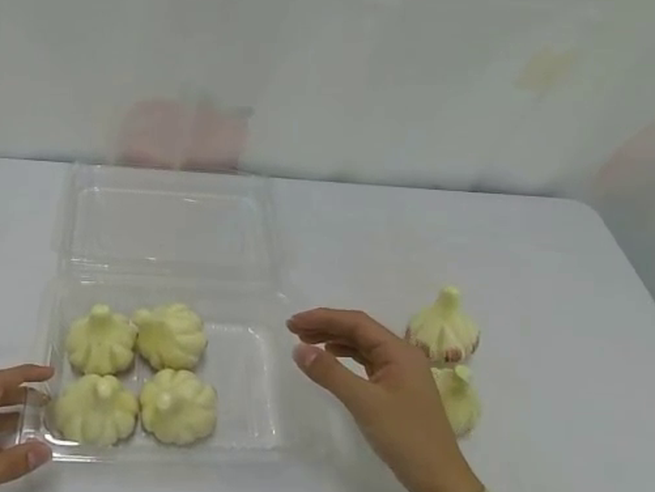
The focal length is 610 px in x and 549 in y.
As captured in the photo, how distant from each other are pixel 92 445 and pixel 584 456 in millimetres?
414

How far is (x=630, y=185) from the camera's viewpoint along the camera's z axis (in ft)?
2.789

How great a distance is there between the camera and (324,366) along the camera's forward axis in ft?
1.426

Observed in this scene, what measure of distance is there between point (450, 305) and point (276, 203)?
231 mm

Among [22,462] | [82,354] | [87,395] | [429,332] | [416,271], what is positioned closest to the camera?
[22,462]

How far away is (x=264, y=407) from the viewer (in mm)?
541

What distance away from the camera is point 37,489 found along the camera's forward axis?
43.9cm

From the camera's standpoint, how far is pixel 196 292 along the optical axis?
0.594 metres

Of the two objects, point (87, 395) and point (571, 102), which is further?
point (571, 102)

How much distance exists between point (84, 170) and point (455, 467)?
476mm

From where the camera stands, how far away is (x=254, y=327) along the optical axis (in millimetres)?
586

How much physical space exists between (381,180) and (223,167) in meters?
0.198

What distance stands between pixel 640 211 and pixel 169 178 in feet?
1.894

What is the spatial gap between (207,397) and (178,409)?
1.44 inches

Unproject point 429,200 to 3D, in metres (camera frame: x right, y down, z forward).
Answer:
(0.121, -0.064, 0.805)

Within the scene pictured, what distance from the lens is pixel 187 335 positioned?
506mm

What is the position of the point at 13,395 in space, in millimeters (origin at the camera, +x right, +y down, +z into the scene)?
(-225, 123, 419)

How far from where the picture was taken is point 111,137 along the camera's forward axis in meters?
0.635

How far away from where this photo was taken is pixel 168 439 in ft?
1.568

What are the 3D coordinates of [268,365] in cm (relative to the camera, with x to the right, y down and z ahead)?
(-5.4, 11.9, 56.7)

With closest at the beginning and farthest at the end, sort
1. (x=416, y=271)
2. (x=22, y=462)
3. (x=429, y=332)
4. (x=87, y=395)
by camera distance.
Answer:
(x=22, y=462) < (x=87, y=395) < (x=429, y=332) < (x=416, y=271)
